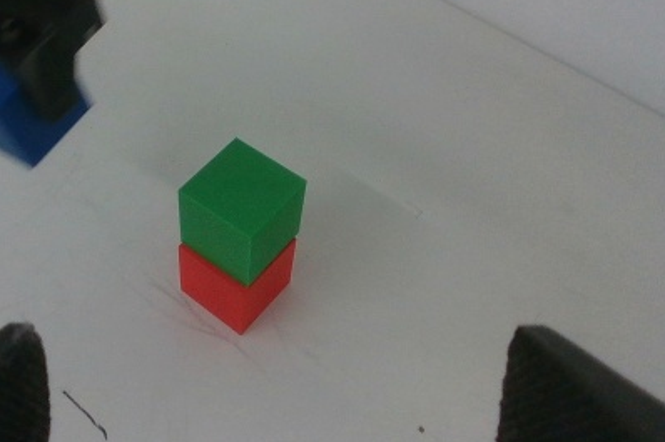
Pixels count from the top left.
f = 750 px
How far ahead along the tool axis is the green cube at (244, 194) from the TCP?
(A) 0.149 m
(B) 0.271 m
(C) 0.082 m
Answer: B
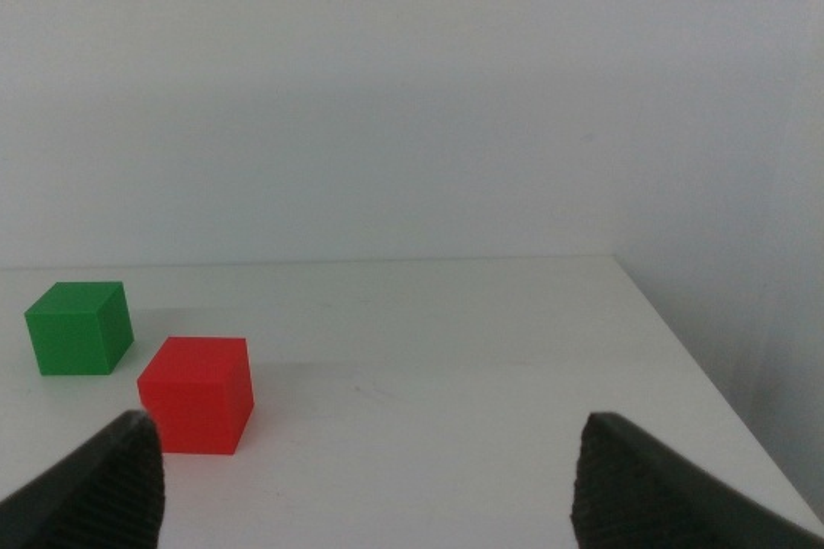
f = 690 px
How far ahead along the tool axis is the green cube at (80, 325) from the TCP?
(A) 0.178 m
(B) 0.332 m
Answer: B
